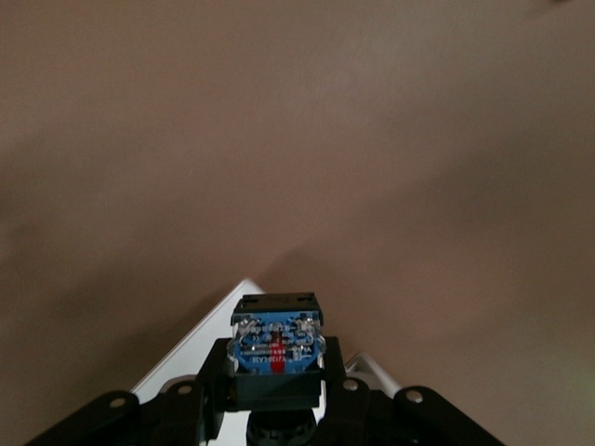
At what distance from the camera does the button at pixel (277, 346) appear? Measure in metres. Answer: 0.139 metres
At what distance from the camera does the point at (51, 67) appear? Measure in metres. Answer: 0.329 metres
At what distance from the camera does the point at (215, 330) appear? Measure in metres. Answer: 0.306 metres
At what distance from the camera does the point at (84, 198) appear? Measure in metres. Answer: 0.347 metres
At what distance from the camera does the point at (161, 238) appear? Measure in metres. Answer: 0.362 metres
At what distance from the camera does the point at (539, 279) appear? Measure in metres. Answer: 0.430 metres
